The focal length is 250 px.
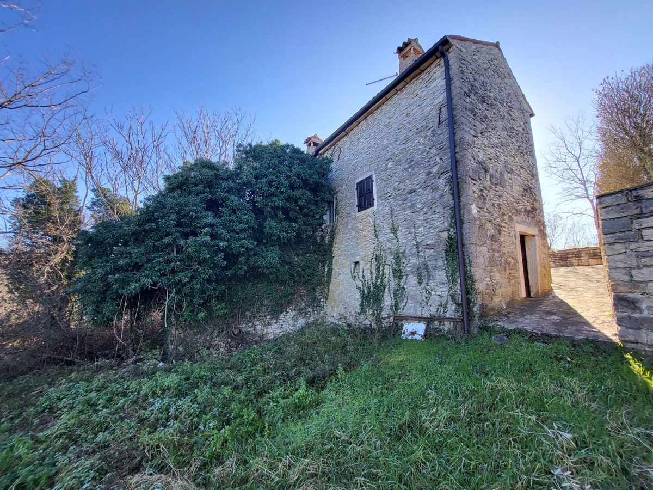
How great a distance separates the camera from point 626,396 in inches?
96.5

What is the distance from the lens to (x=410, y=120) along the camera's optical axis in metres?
7.23

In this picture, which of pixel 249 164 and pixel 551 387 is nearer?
pixel 551 387

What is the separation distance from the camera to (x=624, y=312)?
3.16m

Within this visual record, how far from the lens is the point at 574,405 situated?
2.43 metres

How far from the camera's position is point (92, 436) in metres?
3.12

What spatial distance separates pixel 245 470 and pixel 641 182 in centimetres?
1659

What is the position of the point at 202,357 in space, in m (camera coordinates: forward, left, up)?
(6.39, 3.18, -2.88)

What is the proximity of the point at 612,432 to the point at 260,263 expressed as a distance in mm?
7474

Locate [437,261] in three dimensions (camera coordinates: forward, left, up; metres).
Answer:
(6.07, -2.71, -0.39)

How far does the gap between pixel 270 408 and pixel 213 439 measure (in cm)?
82

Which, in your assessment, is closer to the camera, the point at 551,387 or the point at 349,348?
the point at 551,387

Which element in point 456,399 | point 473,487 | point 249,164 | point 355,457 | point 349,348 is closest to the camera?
point 473,487

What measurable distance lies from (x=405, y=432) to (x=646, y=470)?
1.68 meters

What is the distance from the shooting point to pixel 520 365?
3.33 meters

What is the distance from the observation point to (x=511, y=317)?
17.4 ft

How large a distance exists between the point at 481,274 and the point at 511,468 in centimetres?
429

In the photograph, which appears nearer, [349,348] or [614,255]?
[614,255]

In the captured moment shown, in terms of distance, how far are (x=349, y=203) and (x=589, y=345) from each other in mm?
6998

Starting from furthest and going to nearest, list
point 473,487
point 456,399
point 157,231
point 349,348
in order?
point 157,231 > point 349,348 > point 456,399 > point 473,487

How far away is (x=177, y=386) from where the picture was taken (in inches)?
172

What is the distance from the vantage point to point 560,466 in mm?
1840

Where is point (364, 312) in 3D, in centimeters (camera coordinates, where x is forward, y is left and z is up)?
(788, -121, -212)
